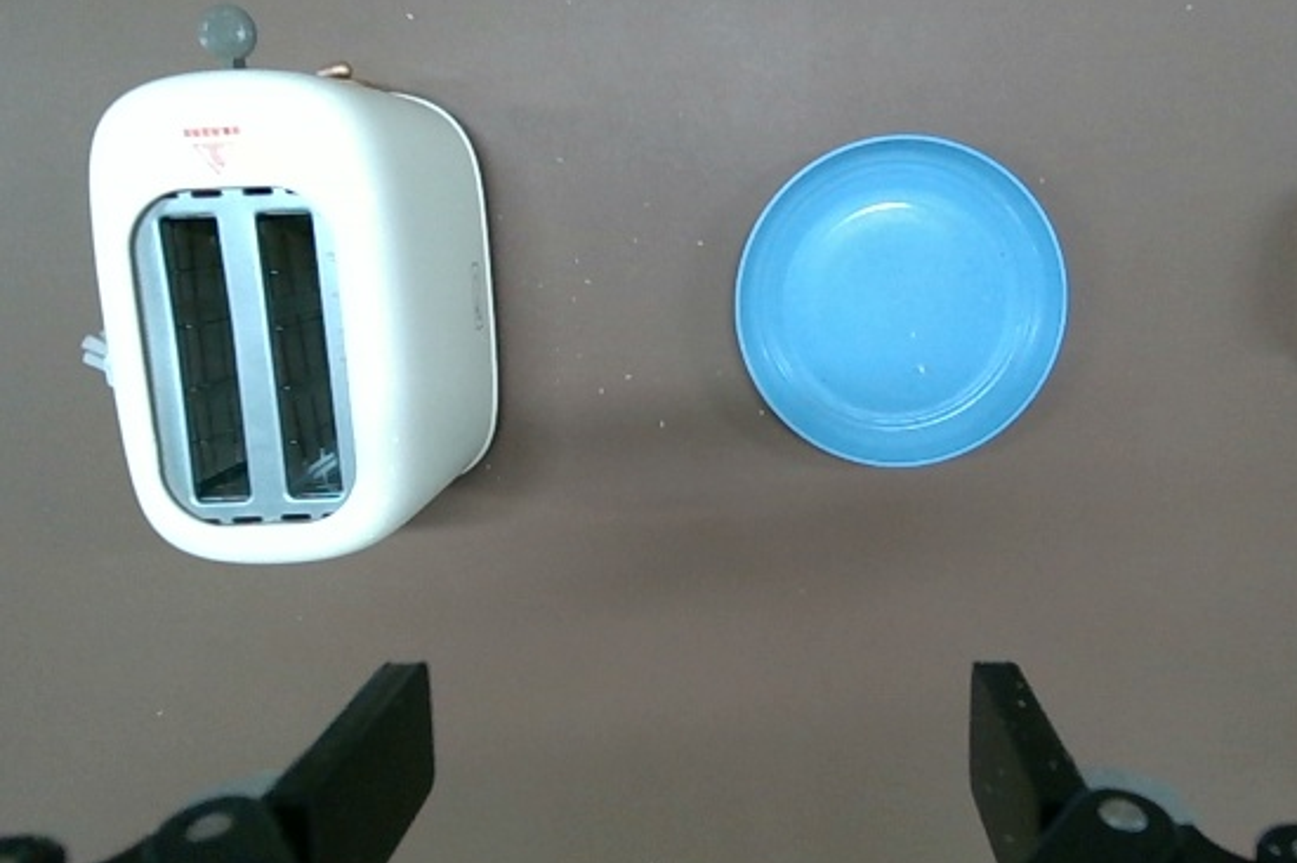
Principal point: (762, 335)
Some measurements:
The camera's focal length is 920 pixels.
Q: x, y, z in cm of the white toaster relative to the camera (x right, y down, z forward)?
A: (-21.2, -5.2, 40.9)
